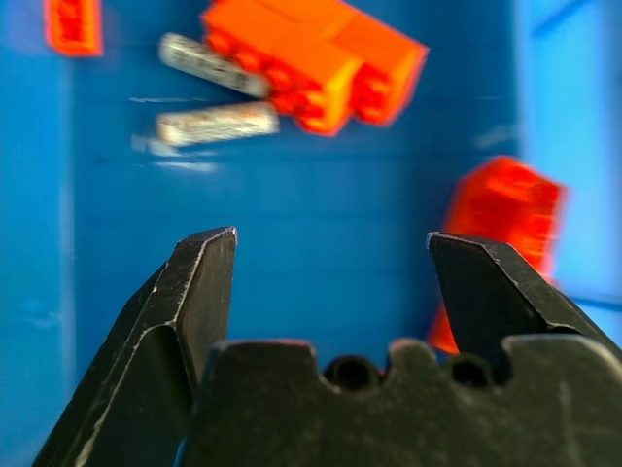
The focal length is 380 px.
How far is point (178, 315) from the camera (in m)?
0.063
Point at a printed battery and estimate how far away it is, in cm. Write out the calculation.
Location: (254, 119)
Opposite edges: (157, 131), (277, 115)
Size in pixels = √((277 − 157)² + (131 − 115)²) = 121 px
Actual size ≈ 5.3 cm
Depth = focal length × actual size / size in pixels = 380 × 5.3 / 121 = 16.6 cm
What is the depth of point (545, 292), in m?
0.066
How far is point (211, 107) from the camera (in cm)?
17.2
